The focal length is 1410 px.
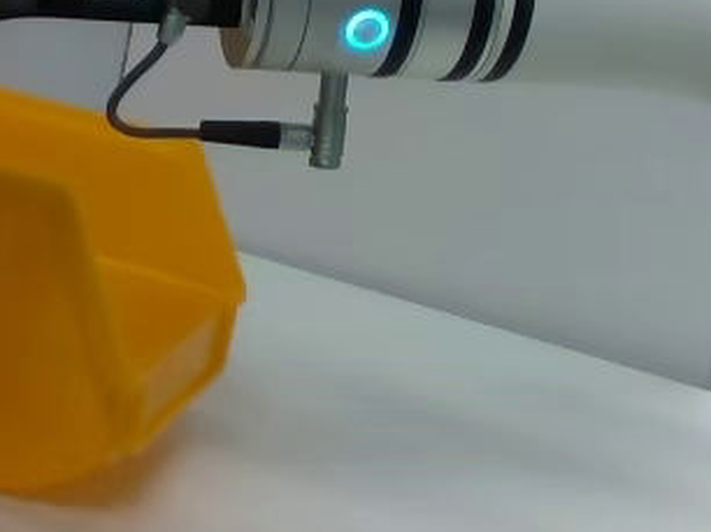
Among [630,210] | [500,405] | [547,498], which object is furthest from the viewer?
[630,210]

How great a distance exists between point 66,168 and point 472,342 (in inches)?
12.21

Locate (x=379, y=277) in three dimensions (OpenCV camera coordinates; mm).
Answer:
(15, 7, 898)

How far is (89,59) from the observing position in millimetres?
872

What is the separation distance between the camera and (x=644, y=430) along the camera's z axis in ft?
2.42

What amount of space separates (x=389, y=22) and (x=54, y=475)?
204mm

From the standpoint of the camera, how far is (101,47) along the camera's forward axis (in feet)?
2.89

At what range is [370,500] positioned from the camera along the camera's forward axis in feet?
1.90

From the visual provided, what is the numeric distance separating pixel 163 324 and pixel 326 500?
10.0 centimetres

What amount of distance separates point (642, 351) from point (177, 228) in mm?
370

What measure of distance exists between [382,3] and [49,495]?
0.23m

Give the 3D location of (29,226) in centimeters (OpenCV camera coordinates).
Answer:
(-10.9, -1.3, 47.0)

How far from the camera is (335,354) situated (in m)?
0.75

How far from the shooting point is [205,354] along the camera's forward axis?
57.6 centimetres

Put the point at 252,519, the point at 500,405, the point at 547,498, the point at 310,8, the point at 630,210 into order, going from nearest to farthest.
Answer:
the point at 310,8
the point at 252,519
the point at 547,498
the point at 500,405
the point at 630,210

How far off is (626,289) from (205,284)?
0.34 meters

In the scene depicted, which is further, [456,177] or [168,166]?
[456,177]

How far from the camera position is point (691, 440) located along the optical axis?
0.74 metres

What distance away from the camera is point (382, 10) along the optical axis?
0.41 meters

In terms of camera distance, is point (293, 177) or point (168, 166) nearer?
point (168, 166)

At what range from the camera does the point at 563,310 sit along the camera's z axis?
2.860 ft

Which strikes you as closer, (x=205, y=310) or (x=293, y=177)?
(x=205, y=310)

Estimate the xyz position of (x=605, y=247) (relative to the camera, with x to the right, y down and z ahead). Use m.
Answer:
(0.148, -0.012, 0.858)
